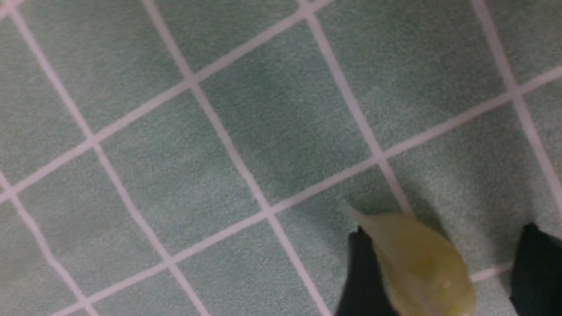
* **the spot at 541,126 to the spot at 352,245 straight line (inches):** 2.6
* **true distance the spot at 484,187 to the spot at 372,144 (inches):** 1.4
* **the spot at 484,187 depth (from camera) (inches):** 4.8
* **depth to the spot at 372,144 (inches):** 4.8
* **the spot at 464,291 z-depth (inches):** 4.6
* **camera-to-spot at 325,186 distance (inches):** 5.0
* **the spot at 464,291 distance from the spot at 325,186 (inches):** 2.0
